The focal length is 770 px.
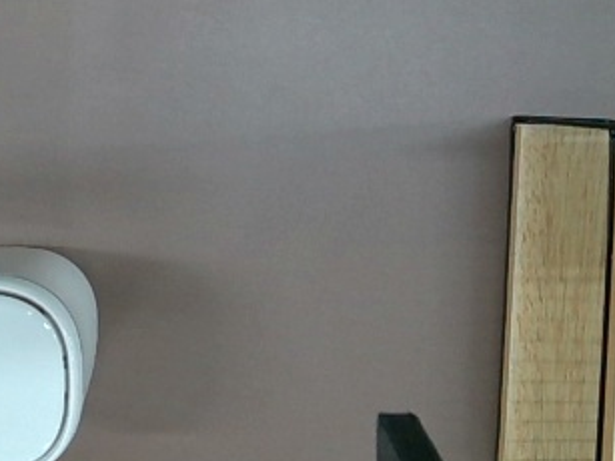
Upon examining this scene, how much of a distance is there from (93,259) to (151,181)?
0.255 feet

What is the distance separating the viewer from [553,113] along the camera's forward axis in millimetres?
632

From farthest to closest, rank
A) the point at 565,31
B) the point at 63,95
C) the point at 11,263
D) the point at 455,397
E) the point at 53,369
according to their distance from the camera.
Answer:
the point at 455,397 > the point at 565,31 > the point at 63,95 > the point at 11,263 > the point at 53,369

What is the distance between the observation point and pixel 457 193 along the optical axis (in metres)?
0.633

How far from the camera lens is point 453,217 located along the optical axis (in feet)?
2.088

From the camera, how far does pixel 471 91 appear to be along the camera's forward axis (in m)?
0.619

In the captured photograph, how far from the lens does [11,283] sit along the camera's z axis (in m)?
0.461

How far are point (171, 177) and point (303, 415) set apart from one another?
0.222 m

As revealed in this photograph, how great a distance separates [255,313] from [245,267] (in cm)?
3.8

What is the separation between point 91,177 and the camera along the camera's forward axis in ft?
1.934

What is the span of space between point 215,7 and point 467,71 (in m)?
0.204

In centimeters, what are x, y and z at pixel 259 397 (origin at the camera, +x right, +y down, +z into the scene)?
(-4.1, 13.4, 64.3)

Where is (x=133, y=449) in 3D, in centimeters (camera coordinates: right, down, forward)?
(-14.3, 17.8, 63.7)

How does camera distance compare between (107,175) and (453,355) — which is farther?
(453,355)

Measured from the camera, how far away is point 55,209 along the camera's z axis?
1.937 feet

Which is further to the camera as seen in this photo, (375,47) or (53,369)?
(375,47)

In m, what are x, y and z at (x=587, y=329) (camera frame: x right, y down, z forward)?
(0.215, 0.075, 0.643)

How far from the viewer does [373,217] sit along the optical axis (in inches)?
24.70

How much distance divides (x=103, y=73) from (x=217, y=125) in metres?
0.098

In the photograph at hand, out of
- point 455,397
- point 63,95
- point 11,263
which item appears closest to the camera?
point 11,263

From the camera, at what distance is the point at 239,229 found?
0.614m

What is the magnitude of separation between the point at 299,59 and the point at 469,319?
0.823 feet
